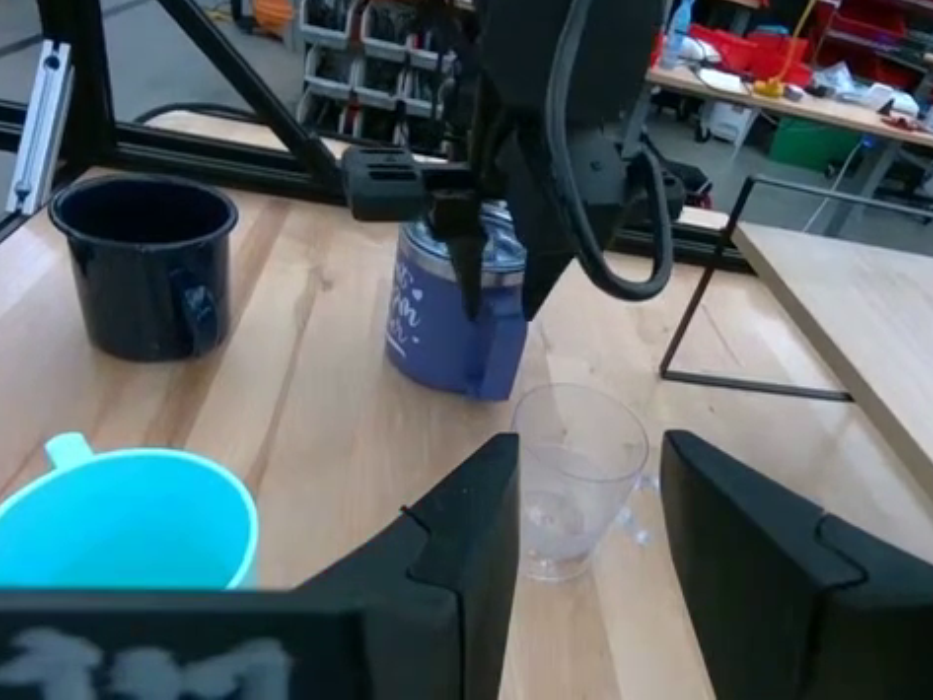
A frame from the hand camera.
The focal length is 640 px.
Is it the dark handled mug at (144, 225) or the cyan mug at (137, 519) that's farther from the camera? Tell me briefly. Looks like the dark handled mug.
Between the cyan mug at (137, 519) and the dark handled mug at (144, 225), how far is it? Tell me briefly. I'd say 25.0 cm.
Check the length of the dark handled mug at (144, 225). Tell me briefly. Estimated 12.2 cm.
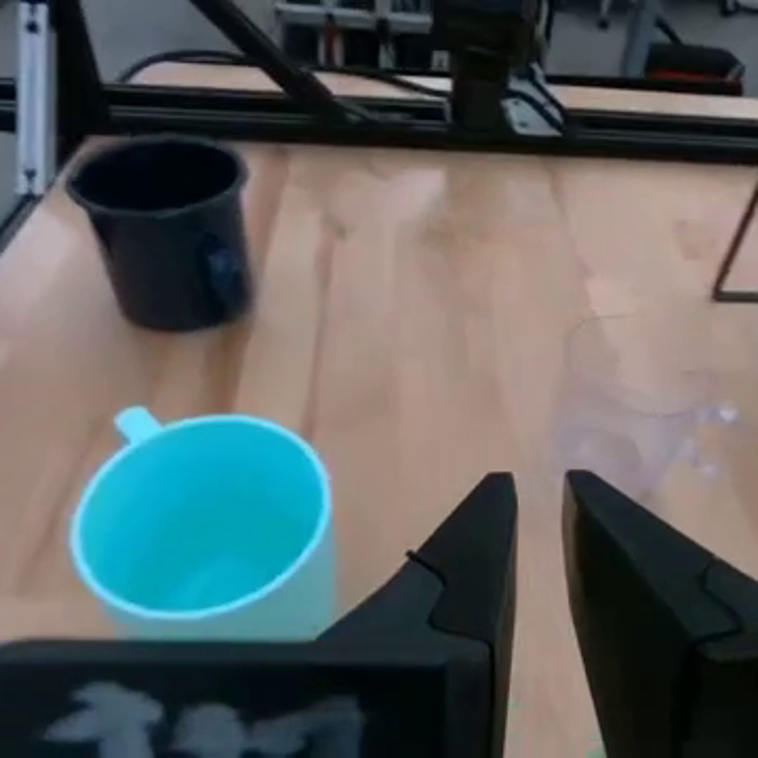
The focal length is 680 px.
Check the length of the dark mug at (156, 188). Tell me briefly. Estimated 12.2 cm.
